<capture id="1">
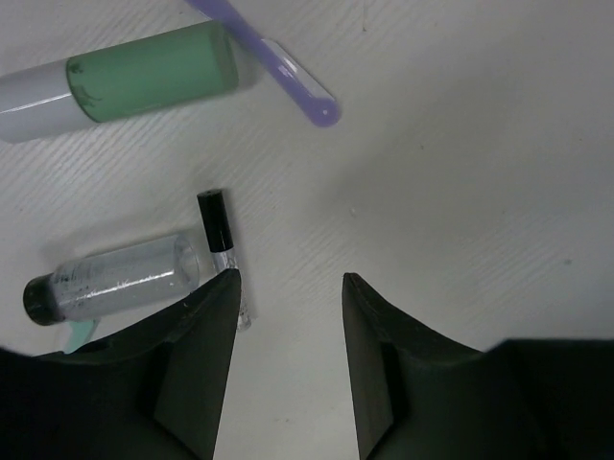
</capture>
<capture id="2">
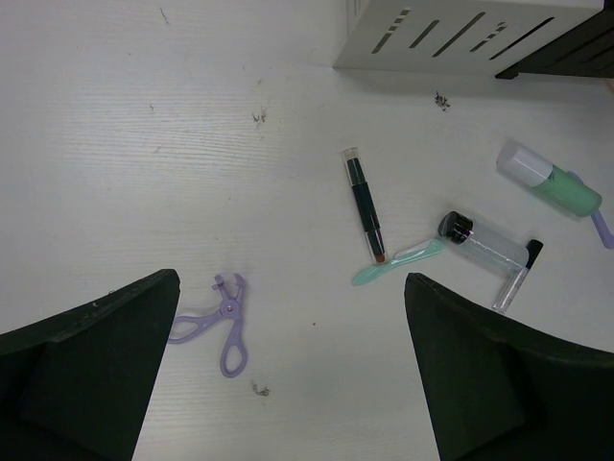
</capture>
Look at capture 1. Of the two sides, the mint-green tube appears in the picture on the left.
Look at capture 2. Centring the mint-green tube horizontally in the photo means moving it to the left.
